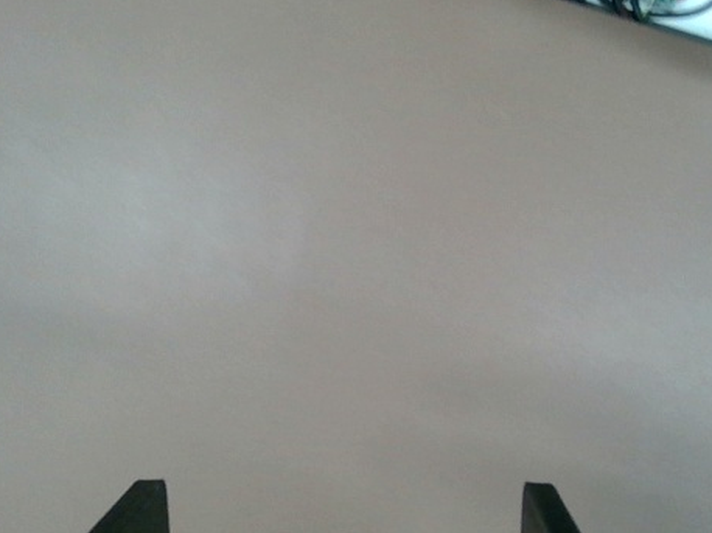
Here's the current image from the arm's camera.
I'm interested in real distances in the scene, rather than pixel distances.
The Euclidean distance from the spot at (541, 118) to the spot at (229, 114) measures 269 millimetres.
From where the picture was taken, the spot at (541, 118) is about 521 millimetres away.
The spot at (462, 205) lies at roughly 519 millimetres from the camera.
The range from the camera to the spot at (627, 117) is 520 millimetres.
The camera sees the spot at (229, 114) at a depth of 525 millimetres.
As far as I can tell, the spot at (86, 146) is 525 millimetres from the camera.
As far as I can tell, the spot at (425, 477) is 510 millimetres from the camera.
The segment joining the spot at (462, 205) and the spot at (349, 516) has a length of 285 millimetres.
